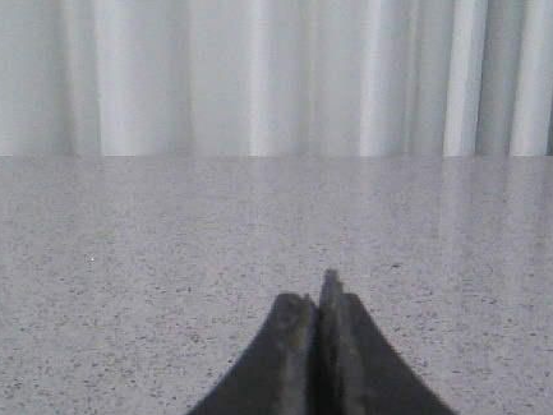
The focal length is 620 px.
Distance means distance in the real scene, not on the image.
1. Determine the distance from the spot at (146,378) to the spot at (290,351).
23.1 cm
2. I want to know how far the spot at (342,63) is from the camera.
73.7 cm
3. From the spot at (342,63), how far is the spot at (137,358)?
50.3 cm
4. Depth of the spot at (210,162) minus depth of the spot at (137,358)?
40.8 cm
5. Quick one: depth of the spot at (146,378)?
30.8 cm
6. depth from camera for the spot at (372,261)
44.3 cm
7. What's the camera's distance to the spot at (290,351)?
9.5 cm
